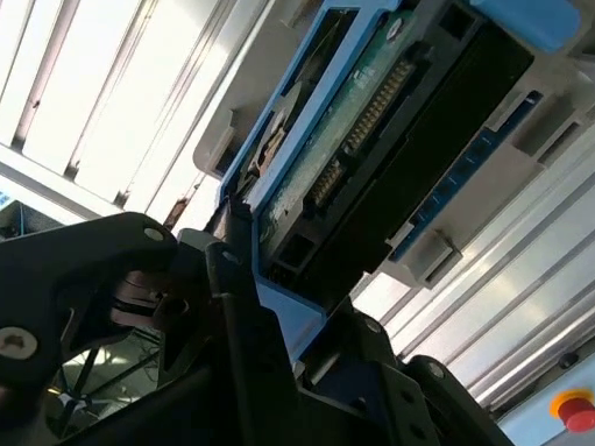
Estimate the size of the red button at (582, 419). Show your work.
Physical size ≈ 2.9 cm
Endpoints: (570, 399), (589, 430)
Size in pixels = √((589 - 570)² + (430 - 399)²) = 36 px
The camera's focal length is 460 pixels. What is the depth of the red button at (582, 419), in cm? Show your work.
Depth = focal length · physical size / size in pixels = 460 · 2.9 / 36 = 37.1 cm
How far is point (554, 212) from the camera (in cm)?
34.5
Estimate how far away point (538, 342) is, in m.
0.411
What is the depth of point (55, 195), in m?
0.347
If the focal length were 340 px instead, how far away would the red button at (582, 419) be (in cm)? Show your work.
Depth = focal length · physical size / size in pixels = 340 · 2.9 / 36 = 27.4 cm
